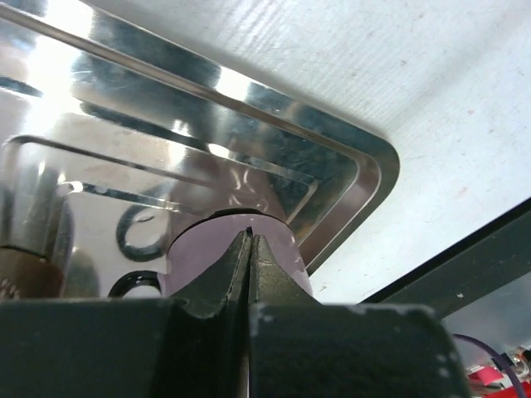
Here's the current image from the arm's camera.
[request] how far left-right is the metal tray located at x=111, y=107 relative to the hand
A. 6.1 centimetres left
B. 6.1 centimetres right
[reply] A
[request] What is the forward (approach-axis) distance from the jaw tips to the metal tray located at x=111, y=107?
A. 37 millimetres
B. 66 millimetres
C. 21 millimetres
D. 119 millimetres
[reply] A
